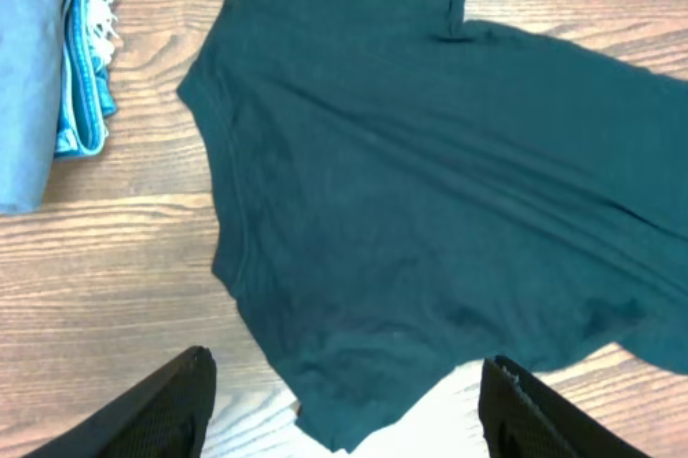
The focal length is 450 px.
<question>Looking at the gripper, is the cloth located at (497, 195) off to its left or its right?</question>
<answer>It's right for the cloth located at (497, 195).</answer>
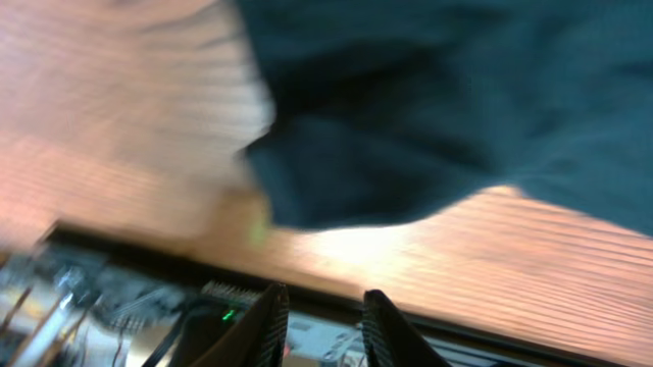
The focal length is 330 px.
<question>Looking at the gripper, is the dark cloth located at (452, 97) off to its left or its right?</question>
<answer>It's right for the dark cloth located at (452, 97).</answer>
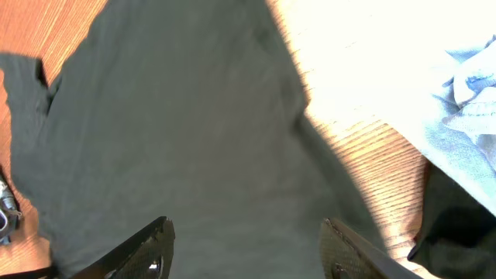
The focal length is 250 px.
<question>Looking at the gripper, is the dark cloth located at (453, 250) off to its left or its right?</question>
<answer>It's right for the dark cloth located at (453, 250).</answer>
